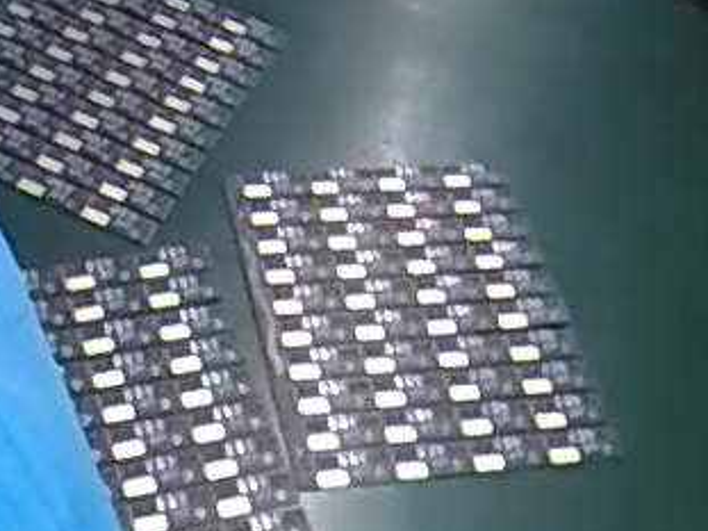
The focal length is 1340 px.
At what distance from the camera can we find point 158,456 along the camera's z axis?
0.319 meters

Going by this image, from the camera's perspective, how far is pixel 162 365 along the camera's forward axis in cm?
33.7

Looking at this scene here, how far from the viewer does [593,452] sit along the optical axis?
1.142ft

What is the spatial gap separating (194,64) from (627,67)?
0.155m

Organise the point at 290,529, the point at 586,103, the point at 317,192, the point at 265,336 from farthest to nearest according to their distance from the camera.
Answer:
the point at 586,103
the point at 317,192
the point at 265,336
the point at 290,529

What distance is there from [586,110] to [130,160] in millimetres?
171

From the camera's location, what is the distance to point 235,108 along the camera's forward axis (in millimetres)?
397

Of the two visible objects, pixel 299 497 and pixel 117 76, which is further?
pixel 117 76

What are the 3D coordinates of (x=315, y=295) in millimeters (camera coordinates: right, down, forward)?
(-10, 8, 360)

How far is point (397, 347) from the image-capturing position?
0.353 metres

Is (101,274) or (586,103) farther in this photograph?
(586,103)

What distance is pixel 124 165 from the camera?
1.240 ft

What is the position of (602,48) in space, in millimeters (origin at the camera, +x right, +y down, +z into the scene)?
(85, -75, 468)

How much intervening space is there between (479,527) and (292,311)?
0.073 metres

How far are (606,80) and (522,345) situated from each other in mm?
140

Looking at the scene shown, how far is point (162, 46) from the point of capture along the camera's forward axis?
410 millimetres

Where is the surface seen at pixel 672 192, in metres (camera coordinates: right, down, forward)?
(0.108, -0.025, 0.470)

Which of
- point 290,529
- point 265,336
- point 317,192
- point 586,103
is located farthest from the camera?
point 586,103

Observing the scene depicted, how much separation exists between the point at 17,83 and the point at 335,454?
0.496ft

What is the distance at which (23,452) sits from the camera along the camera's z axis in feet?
0.781

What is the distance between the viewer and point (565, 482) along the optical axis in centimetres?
34.0

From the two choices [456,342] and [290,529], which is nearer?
[290,529]

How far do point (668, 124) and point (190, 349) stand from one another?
208mm
